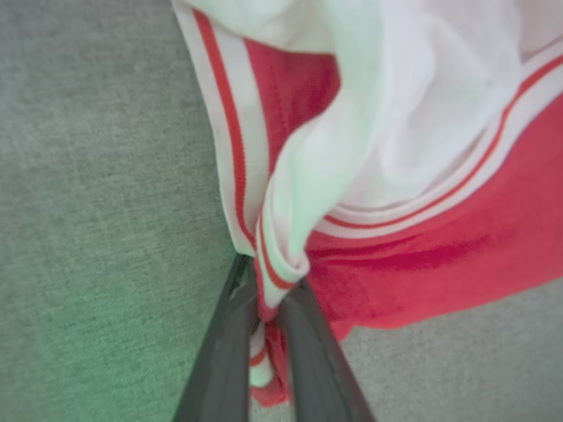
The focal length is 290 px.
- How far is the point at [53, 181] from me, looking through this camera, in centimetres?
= 7.4
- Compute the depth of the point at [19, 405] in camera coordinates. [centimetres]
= 8.3
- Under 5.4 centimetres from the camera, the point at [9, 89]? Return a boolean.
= False
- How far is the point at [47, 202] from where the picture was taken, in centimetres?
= 7.5
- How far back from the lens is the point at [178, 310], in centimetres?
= 9.1
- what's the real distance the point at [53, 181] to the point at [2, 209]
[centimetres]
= 1.6
